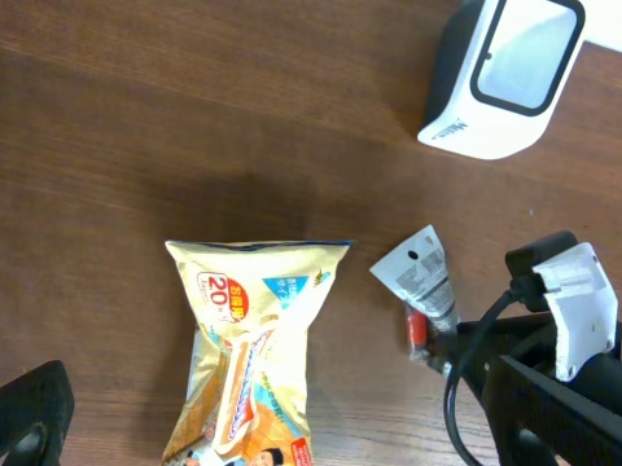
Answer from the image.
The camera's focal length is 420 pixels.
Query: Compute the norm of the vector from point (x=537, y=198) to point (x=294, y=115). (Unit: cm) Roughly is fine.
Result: Around 25 cm, point to point.
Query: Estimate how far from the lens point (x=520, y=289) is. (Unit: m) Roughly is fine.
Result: I'd estimate 0.27 m.
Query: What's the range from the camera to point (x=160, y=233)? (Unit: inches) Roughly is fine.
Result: Approximately 13 in.
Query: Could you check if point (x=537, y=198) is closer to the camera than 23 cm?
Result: no
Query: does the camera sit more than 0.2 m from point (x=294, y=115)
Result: yes
